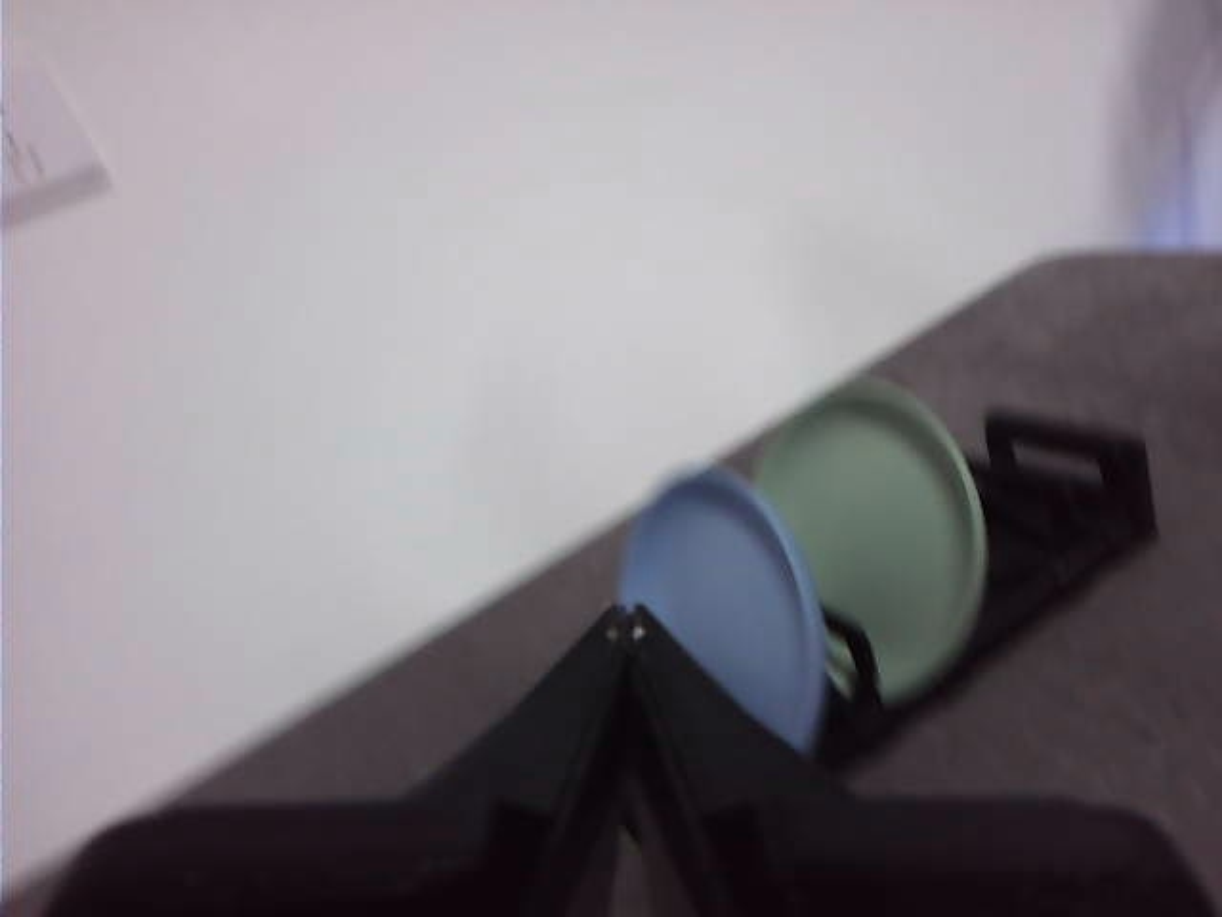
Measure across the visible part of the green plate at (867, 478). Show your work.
Actual span ≈ 18.2 cm
Opposite edges: (821, 399), (961, 651)
Apparent span = √((961 − 821)² + (651 − 399)²) = 288 px
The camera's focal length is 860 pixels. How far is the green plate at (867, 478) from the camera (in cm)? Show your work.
Distance = focal length × actual span ÷ apparent span = 860 × 18.2 ÷ 288 = 54.3 cm
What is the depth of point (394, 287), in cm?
73.3
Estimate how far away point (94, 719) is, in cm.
68.8
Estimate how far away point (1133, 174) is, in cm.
118.2
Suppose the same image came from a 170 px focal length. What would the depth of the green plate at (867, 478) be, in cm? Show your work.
Distance = focal length × actual span ÷ apparent span = 170 × 18.2 ÷ 288 = 10.7 cm
